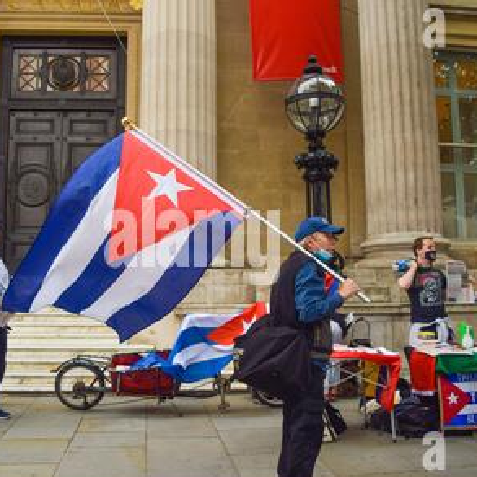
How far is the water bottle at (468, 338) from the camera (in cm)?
594.1
